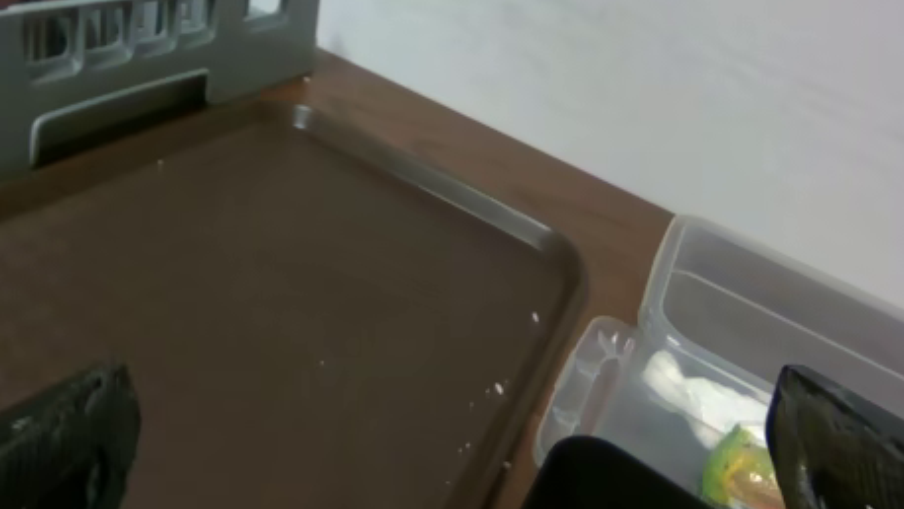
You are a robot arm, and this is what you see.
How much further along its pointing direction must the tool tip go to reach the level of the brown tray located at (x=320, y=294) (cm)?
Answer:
23.4
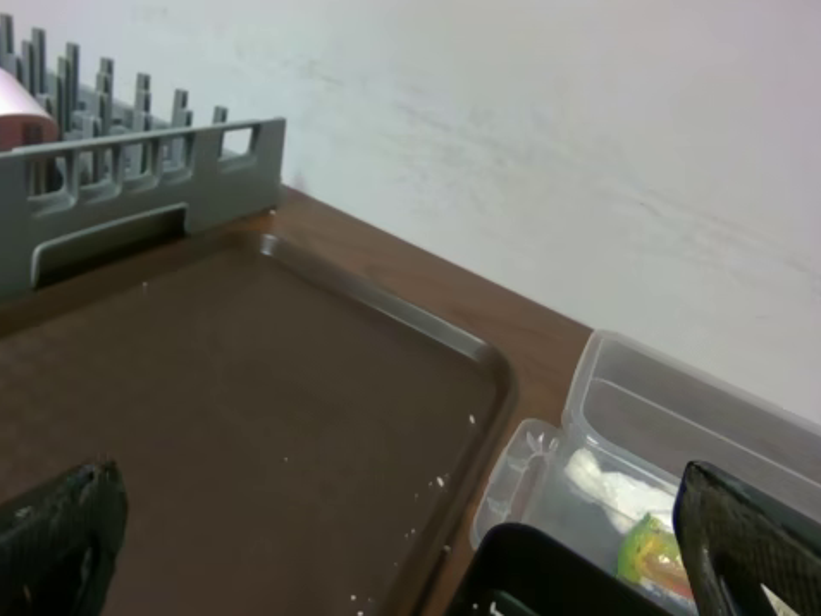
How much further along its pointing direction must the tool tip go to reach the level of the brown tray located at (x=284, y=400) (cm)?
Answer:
23.4
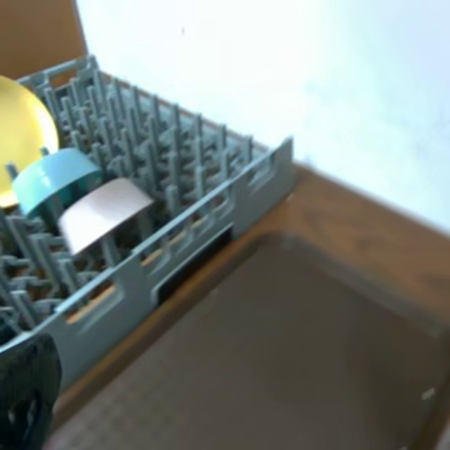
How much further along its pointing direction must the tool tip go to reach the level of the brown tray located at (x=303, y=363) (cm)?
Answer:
27.4
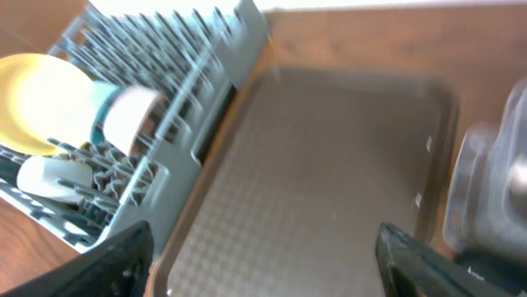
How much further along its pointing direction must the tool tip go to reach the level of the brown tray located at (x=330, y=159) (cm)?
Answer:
24.8
